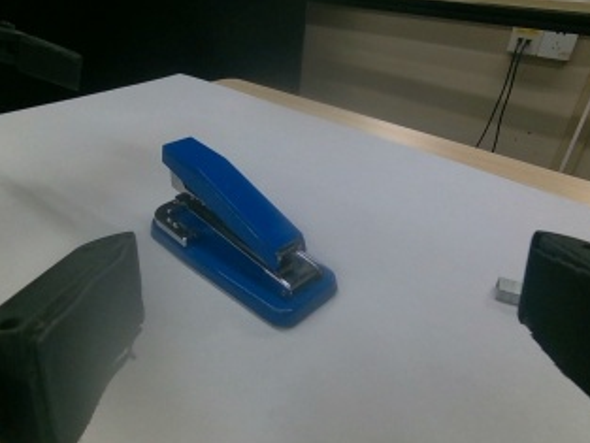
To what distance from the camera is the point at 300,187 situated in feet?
1.126

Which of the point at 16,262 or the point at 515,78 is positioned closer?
the point at 16,262

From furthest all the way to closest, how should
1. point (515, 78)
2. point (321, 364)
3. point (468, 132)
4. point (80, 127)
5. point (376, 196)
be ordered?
point (468, 132) → point (515, 78) → point (80, 127) → point (376, 196) → point (321, 364)

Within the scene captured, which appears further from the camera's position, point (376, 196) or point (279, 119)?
point (279, 119)

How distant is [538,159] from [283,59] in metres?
0.894

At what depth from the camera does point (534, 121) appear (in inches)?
51.19

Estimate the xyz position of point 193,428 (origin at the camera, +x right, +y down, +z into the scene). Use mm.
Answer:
(-42, 86, 170)

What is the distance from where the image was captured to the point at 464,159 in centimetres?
44.8

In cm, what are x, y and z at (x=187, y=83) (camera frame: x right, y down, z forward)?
(-15.6, -20.0, 59.2)

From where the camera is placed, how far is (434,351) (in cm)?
20.6

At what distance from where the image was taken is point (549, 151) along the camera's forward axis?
1.317m

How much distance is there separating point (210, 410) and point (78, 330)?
0.431ft

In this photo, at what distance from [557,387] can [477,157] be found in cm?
31.1

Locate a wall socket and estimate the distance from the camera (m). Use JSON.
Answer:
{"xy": [541, 40], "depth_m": 1.191}

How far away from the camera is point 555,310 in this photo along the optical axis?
0.079 m

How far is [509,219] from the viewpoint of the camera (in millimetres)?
310

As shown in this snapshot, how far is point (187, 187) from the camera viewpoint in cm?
25.8

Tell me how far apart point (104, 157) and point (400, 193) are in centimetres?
27.1
